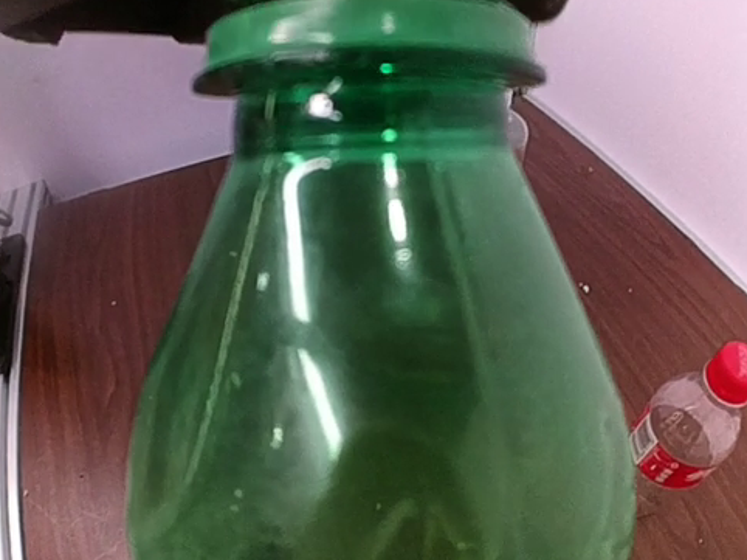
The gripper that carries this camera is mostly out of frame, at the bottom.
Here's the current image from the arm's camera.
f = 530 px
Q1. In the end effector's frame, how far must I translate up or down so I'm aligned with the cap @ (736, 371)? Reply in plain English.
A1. In gripper coordinates, the vertical correction needed to align with the cap @ (736, 371) is 1.9 inches down.

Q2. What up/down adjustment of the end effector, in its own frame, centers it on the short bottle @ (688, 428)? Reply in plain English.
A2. For the arm to point straight at the short bottle @ (688, 428), its up/down shift in the gripper frame is 3.6 inches down.

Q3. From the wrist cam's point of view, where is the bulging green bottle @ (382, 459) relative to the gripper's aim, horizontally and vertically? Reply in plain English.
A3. You'd go 0.1 inches to the left and 2.1 inches up.

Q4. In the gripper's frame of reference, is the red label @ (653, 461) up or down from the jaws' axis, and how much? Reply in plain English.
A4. For the arm to point straight at the red label @ (653, 461), its up/down shift in the tool frame is 4.8 inches down.

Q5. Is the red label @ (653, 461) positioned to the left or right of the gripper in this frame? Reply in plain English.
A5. Right!

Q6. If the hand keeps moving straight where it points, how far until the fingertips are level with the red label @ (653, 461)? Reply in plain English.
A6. 5.5 inches more.

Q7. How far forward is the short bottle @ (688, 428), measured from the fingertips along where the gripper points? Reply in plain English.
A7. Approx. 5.2 inches.

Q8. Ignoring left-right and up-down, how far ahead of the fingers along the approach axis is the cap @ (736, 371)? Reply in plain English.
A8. The cap @ (736, 371) is 4.8 inches ahead.

